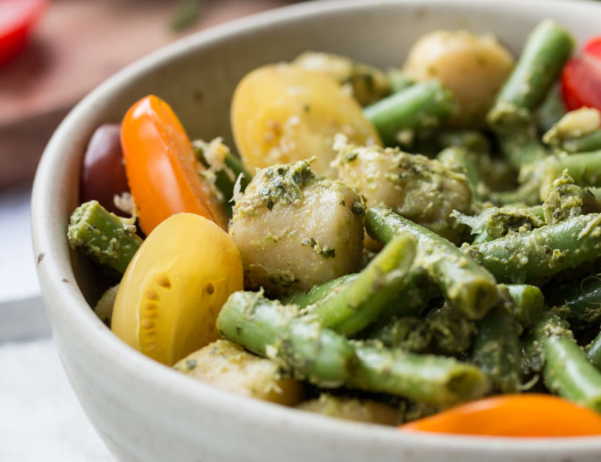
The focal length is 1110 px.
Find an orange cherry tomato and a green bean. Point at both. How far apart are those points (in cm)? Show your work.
Orange cherry tomato: pixel (165, 167), depth ≈ 21.0 cm
Green bean: pixel (342, 354), depth ≈ 16.9 cm
Gap across the image ≈ 4.4 cm
Depth gap = 21.0 - 16.9 = 4.1 cm
Distance = sqrt(gap across the image^2 + depth gap^2) = sqrt(4.4^2 + 4.1^2) = 6.0 cm
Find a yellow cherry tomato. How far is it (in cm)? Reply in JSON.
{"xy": [176, 288], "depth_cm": 19.0}
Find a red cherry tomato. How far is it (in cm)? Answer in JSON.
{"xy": [103, 168], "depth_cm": 22.3}
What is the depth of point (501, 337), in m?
0.175
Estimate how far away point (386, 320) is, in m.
0.180
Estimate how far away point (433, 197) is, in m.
0.207
